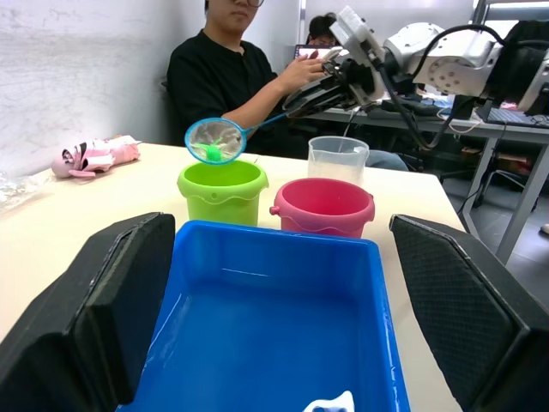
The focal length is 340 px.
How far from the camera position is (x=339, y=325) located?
0.31 meters

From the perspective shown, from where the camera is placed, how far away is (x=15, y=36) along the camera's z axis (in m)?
0.60

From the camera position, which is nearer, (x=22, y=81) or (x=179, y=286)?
(x=179, y=286)

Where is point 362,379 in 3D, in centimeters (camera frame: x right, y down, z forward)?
(6.8, 12.9, 24.8)

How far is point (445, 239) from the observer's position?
0.07 metres

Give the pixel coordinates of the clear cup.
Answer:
[337, 160]

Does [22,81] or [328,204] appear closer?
[328,204]

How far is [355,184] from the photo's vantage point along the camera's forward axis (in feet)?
1.85

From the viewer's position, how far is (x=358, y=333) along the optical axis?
0.29 metres

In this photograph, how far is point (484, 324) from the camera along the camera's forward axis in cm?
6.2

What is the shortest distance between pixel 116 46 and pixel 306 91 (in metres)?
0.62

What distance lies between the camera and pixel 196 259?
0.34 m

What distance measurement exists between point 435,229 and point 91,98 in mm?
851

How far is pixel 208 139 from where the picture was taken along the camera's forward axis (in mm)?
440

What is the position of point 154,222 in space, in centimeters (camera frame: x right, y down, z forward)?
(-2.9, 0.4, 8.4)

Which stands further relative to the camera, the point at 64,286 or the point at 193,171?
the point at 193,171

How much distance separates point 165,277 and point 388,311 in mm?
197

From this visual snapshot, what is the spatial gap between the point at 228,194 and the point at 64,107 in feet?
1.74

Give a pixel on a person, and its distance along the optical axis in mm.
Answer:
(232,77), 1052 mm
